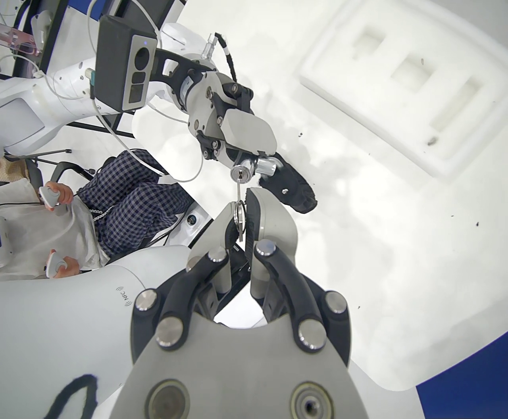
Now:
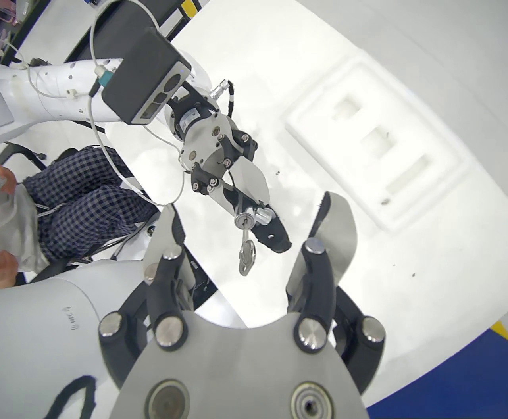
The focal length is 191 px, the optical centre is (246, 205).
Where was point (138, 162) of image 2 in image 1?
[163, 153]
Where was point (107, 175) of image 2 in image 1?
[144, 175]
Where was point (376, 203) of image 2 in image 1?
[422, 145]
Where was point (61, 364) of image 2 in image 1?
[119, 338]
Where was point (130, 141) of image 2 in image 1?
[154, 133]
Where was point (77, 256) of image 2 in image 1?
[132, 249]
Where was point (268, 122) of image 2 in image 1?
[282, 82]
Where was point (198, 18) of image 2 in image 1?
out of view
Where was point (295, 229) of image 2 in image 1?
[328, 191]
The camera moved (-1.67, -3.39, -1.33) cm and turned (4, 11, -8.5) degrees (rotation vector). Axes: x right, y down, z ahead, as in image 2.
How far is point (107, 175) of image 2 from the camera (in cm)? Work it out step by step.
Match in image 1: (144, 175)
Lens distortion: small
With the camera's turn undone = (144, 175) rotated by (-4, -11, 8.5) degrees = (98, 166)
Shift in x = 98 - 107 = -9 px, too small to triangulate
Estimated depth ~ 67.3 cm
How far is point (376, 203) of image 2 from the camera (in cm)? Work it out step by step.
Match in image 1: (422, 145)
Lens distortion: too large to triangulate
Estimated depth ~ 34.8 cm
